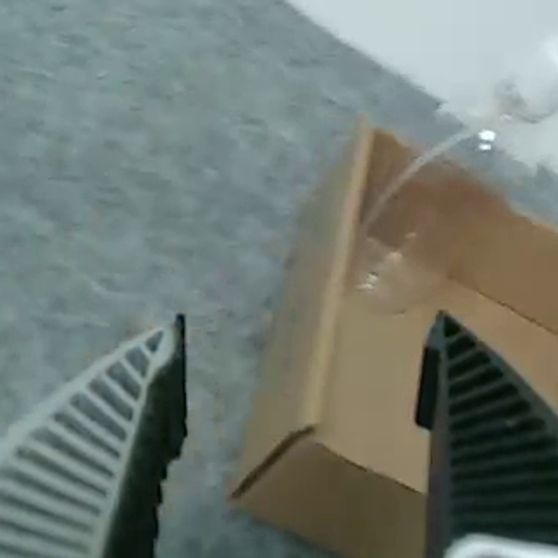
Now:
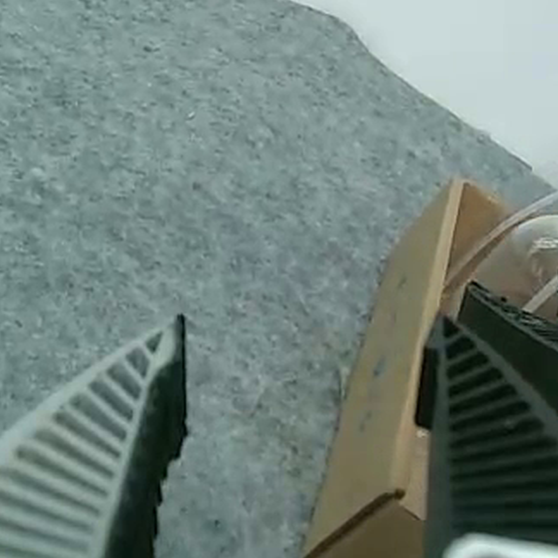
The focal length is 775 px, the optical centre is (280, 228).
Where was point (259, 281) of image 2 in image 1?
[178, 236]
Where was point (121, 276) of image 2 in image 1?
[39, 239]
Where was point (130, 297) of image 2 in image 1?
[50, 259]
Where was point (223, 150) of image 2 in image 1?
[138, 107]
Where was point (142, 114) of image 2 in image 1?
[53, 75]
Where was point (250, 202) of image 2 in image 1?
[168, 157]
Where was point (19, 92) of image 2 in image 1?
out of view
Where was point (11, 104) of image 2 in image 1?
out of view
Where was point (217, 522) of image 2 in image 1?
hidden
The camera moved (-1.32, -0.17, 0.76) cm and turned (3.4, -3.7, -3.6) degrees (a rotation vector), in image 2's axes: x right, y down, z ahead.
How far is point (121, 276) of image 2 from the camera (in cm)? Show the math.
Same point in image 1: (39, 239)
Lens distortion: small
Without the rotation = (39, 239) rotated by (-3.4, 3.7, 3.6) degrees = (91, 271)
Disparity in x = 91 - 121 = -30 px
Pixels from centre = 91 - 280 = -189 px
Depth = (focal length * move right - pixels from centre * move ahead) / disparity = (775 * (-1.32) - (-189) * 0.76) / (-30) = (-1023 - (-143.64)) / (-30) = -879.36 / (-30) = 29.3 cm
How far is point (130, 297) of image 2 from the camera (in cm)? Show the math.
Same point in image 1: (50, 259)
Lens distortion: small
Without the rotation = (50, 259) rotated by (-3.4, 3.7, 3.6) degrees = (100, 292)
Disparity in x = 100 - 130 = -30 px
Pixels from centre = 100 - 280 = -180 px
Depth = (focal length * move right - pixels from centre * move ahead) / disparity = (775 * (-1.32) - (-180) * 0.76) / (-30) = (-1023 - (-136.8)) / (-30) = -886.2 / (-30) = 29.5 cm
